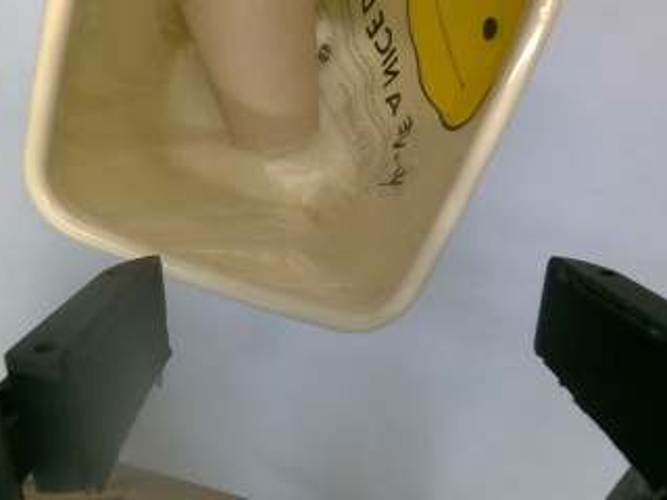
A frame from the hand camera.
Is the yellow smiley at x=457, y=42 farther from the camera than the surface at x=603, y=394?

Yes.

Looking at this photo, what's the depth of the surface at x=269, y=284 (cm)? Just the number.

19.0

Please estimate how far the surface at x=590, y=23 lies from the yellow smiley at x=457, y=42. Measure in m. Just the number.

0.152

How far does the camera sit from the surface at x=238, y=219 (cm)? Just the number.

25.5

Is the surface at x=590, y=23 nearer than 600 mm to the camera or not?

Yes.

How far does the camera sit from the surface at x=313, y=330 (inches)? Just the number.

13.6

